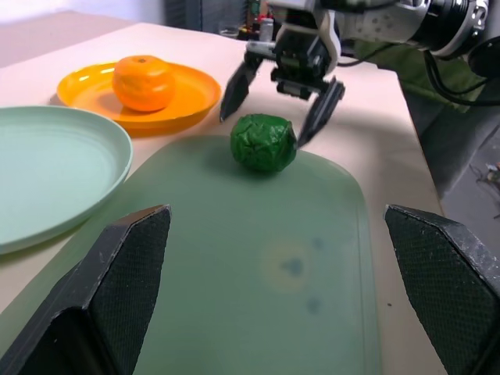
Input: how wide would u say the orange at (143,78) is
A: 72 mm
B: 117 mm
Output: A
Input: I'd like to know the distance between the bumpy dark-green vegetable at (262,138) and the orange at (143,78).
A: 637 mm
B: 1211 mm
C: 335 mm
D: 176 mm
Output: D
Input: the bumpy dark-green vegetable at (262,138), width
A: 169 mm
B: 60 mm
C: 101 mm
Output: B
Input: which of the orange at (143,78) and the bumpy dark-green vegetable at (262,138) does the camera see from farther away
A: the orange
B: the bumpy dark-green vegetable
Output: A
